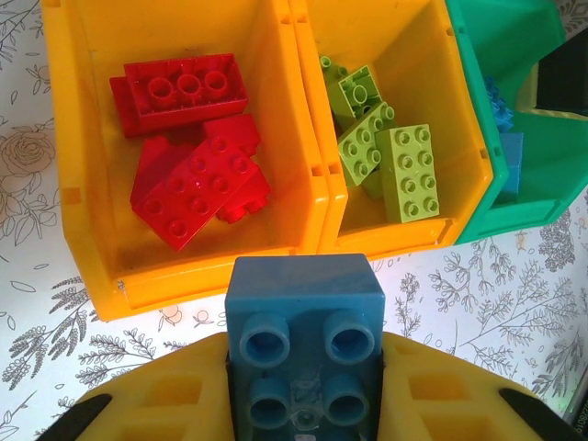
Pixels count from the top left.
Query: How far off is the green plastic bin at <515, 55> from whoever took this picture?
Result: 31.5cm.
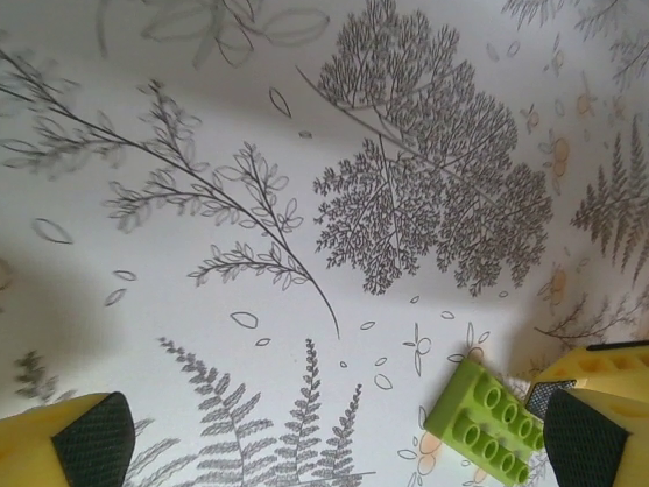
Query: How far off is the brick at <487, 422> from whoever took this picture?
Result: 17.8cm.
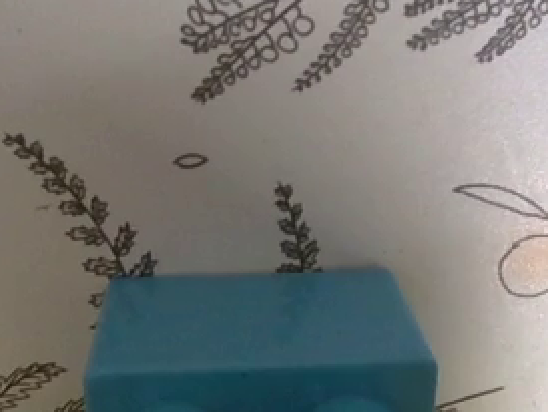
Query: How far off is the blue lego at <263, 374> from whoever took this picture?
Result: 7.2cm.
